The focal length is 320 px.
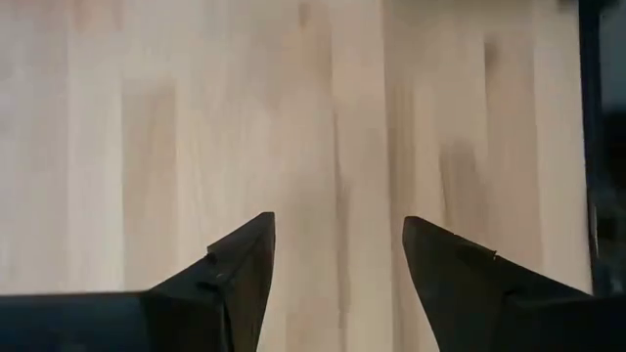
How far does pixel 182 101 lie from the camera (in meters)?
0.282

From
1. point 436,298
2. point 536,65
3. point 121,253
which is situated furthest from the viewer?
point 536,65

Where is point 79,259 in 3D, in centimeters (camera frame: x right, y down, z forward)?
(-20.2, 6.9, 26.8)

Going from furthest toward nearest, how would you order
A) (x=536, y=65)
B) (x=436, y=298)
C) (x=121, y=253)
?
(x=536, y=65), (x=121, y=253), (x=436, y=298)

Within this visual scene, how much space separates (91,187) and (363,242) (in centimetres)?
24.2

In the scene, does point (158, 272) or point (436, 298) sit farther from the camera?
point (158, 272)

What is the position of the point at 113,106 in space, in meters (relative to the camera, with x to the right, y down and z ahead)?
(-0.179, -0.065, 0.278)

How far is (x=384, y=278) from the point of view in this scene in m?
0.280

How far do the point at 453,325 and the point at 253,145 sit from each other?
23.3cm

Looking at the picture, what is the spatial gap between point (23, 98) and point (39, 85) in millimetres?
17

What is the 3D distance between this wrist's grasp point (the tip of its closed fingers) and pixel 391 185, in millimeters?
186

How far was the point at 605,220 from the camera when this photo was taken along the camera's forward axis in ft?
0.906

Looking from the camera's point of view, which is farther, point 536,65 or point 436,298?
point 536,65

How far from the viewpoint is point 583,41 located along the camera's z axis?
0.304 m

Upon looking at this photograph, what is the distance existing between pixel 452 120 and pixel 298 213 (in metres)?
0.166

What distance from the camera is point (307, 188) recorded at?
28.2cm

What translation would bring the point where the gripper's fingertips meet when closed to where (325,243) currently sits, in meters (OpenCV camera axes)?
(-0.002, 0.038, 0.170)

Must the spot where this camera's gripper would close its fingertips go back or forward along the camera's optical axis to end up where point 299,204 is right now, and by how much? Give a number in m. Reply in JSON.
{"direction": "forward", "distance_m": 0.171}

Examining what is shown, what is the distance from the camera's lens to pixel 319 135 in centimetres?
28.6

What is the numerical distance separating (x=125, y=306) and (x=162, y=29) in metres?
0.313

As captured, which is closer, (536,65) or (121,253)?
(121,253)

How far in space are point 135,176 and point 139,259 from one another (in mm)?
72

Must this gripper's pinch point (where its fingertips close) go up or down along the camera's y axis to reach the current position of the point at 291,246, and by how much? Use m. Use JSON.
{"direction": "down", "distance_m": 0.040}

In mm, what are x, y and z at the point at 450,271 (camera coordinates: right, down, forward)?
(33, 23, 78)

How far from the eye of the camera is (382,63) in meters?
0.293

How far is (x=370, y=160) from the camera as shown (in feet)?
0.940

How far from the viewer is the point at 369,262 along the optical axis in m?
0.281
